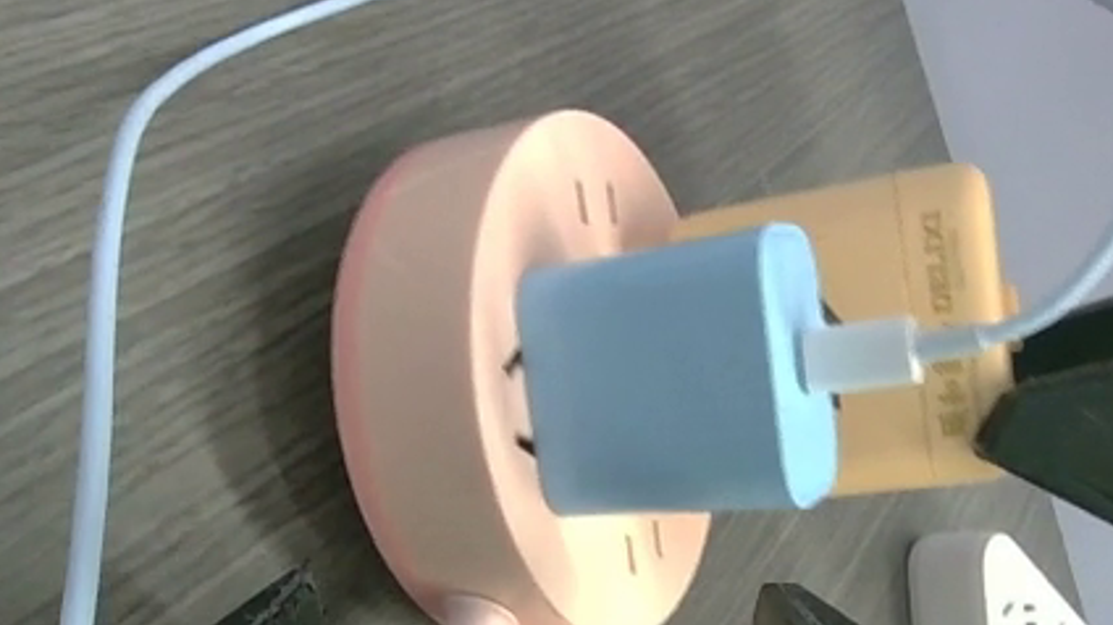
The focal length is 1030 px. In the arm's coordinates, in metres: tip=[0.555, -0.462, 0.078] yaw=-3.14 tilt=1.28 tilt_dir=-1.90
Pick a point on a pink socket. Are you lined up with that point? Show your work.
Pink socket: pixel (486, 206)
Spot straight below the gripper: (324, 614)
Offset right in the image: about -0.009 m (measured in the arm's xy plane; from this camera angle, the point appears right of the landing spot)
Offset up in the image: about 0.058 m
Image right, in the arm's axes = (cos(yaw), sin(yaw)) = (cos(-3.14), sin(-3.14)) = (-1.000, -0.002)
Image up, in the arm's axes = (-sin(yaw), cos(yaw)) = (0.002, -1.000)
Move = offset right * image right + offset up * image up = -0.009 * (-1.000, -0.002) + 0.058 * (0.002, -1.000) = (0.009, -0.058) m
New position = tip + move = (0.555, -0.462) + (0.009, -0.058) = (0.564, -0.520) m
Length of the move = sqrt(0.009^2 + (-0.058)^2) = 0.059 m
Lined up (within 0.02 m)? 0.059 >= 0.02, so no
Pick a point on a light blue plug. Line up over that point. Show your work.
Light blue plug: pixel (673, 405)
Spot straight below the gripper: (324, 614)
Offset right in the image: about 0.009 m
Offset up in the image: about 0.026 m
Image right, in the arm's axes = (cos(yaw), sin(yaw)) = (cos(-3.14), sin(-3.14)) = (-1.000, -0.002)
Image up, in the arm's axes = (-sin(yaw), cos(yaw)) = (0.002, -1.000)
Move = offset right * image right + offset up * image up = 0.009 * (-1.000, -0.002) + 0.026 * (0.002, -1.000) = (-0.009, -0.026) m
New position = tip + move = (0.555, -0.462) + (-0.009, -0.026) = (0.546, -0.488) m
Length of the move = sqrt((-0.009)^2 + (-0.026)^2) = 0.028 m
Lined up before the move (within 0.02 m)? 0.028 >= 0.02, so no
